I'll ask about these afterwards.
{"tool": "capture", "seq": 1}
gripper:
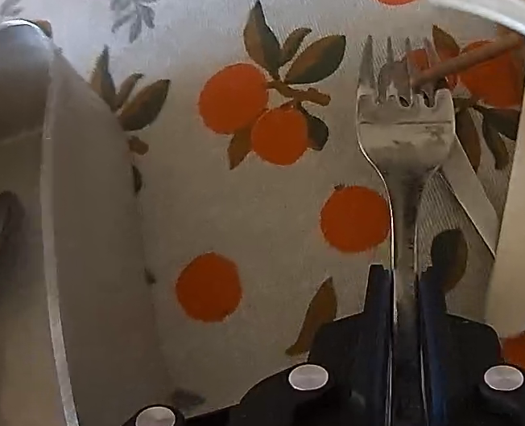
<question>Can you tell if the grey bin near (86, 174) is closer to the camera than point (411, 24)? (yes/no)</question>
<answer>yes</answer>
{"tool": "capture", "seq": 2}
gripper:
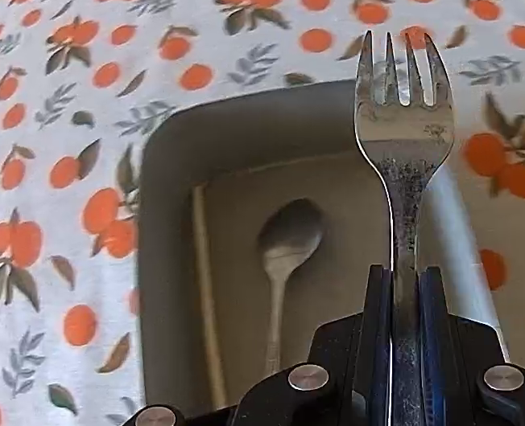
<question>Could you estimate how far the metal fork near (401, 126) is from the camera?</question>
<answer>13 centimetres</answer>
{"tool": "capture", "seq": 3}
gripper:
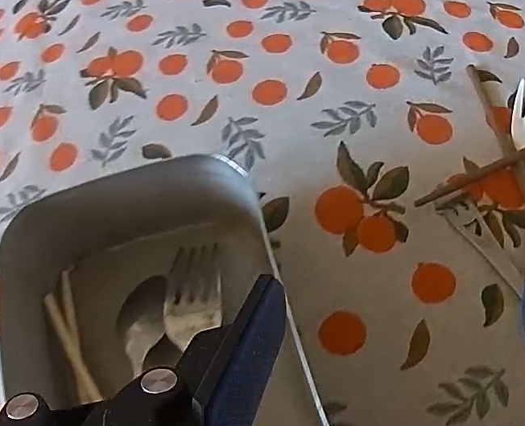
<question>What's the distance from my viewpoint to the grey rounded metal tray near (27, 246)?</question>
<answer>21 centimetres</answer>
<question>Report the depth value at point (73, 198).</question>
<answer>21 centimetres</answer>
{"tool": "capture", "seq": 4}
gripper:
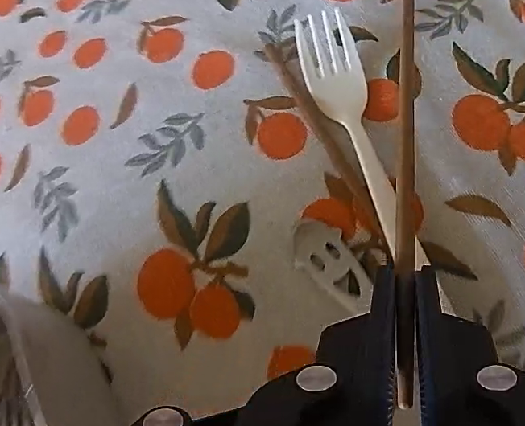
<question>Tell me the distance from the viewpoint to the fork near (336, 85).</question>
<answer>20 centimetres</answer>
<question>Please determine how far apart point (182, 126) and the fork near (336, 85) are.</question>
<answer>7 centimetres</answer>
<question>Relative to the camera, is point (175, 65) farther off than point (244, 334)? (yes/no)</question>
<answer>yes</answer>
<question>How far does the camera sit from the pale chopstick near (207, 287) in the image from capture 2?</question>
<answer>23 centimetres</answer>
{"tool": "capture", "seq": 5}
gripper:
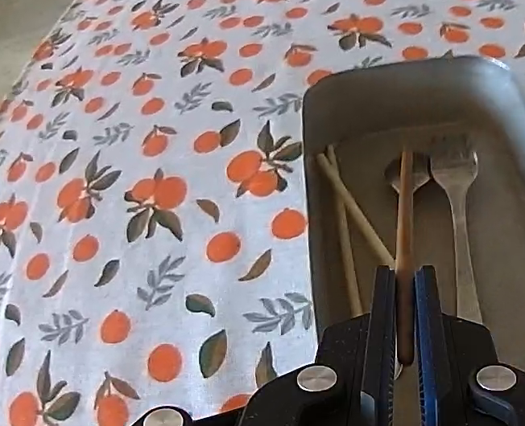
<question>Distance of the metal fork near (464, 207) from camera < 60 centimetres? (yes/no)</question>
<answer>yes</answer>
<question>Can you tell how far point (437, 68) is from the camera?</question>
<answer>27 centimetres</answer>
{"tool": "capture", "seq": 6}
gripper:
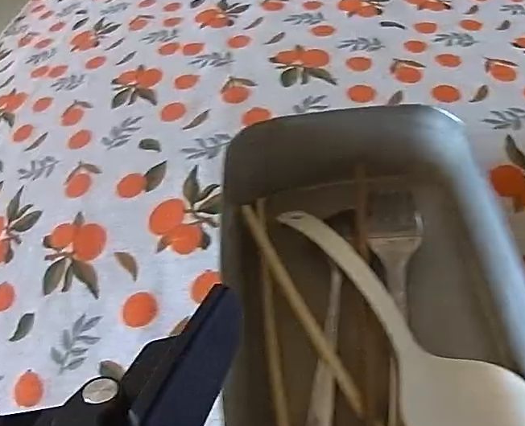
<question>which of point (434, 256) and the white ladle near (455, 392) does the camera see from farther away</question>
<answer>point (434, 256)</answer>
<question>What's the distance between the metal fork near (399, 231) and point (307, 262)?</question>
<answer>5 centimetres</answer>
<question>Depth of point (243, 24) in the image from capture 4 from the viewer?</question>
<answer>23 centimetres</answer>
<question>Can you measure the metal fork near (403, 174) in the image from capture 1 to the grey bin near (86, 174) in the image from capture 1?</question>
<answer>9 centimetres</answer>
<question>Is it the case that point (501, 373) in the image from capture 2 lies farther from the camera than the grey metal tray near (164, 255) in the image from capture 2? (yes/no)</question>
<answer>no</answer>
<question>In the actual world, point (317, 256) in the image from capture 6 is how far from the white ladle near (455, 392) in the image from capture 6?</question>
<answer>11 centimetres</answer>
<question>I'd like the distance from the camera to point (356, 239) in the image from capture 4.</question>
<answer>18 centimetres</answer>
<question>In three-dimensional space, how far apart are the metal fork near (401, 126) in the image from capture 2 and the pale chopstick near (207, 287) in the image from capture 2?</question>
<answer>13 centimetres</answer>
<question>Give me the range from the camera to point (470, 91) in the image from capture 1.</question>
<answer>15 centimetres</answer>
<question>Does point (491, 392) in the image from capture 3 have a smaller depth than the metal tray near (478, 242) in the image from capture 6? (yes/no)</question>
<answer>yes</answer>
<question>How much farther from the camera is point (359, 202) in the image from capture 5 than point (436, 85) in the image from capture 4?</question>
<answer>9 centimetres</answer>
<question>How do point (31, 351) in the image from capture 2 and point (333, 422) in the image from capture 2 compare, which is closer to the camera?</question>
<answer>point (333, 422) in the image from capture 2</answer>
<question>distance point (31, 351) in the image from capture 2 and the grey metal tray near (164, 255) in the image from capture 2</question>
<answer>10 centimetres</answer>
